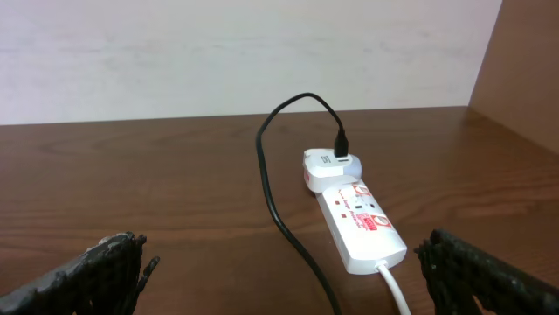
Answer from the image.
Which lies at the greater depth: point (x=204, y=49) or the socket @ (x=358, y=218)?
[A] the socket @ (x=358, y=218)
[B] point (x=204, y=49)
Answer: [B] point (x=204, y=49)
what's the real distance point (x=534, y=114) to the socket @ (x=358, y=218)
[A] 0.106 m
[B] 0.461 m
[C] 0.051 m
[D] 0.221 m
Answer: [B] 0.461 m
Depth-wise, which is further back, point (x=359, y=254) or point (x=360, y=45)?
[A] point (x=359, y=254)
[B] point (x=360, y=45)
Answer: [B] point (x=360, y=45)
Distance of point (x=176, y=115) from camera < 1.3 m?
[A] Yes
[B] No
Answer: [A] Yes
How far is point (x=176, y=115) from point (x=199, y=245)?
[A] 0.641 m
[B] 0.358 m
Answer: [B] 0.358 m
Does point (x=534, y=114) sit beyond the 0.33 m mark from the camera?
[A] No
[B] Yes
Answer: [B] Yes
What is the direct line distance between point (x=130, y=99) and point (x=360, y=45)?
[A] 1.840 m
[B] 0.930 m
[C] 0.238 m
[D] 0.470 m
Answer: [D] 0.470 m
